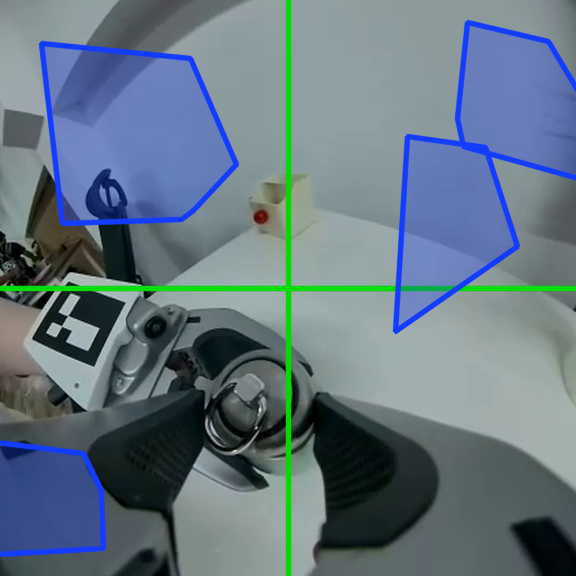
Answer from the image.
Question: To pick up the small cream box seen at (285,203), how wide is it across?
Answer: roughly 5.1 inches

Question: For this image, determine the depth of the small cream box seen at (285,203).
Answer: Roughly 14.8 inches.

